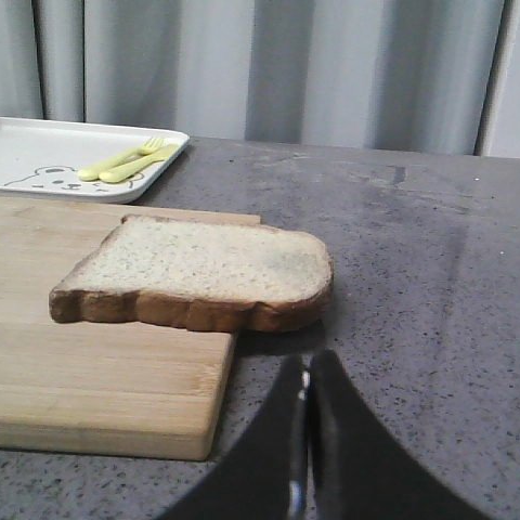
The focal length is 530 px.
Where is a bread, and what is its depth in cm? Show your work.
Pixel: (161, 271)
Edges: (75, 267), (332, 283)
Size in the image = √((332 − 75)² + (283 − 267)²) = 257 px
Real size ≈ 13.7 cm
Depth = focal length × real size ÷ size in the image = 530 × 13.7 ÷ 257 = 28.3 cm
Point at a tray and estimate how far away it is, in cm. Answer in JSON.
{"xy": [31, 157], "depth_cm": 56.8}
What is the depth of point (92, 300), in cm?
26.0
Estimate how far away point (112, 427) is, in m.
0.203
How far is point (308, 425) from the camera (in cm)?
8.6
